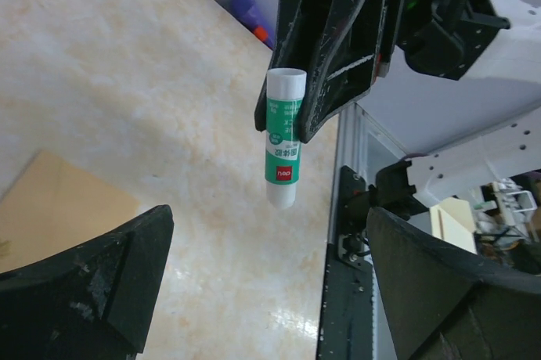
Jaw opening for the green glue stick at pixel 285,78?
approx. 1.6 centimeters

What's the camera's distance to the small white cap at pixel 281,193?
approx. 19.1 centimeters

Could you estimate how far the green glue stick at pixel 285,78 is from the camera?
approx. 16.1 centimeters

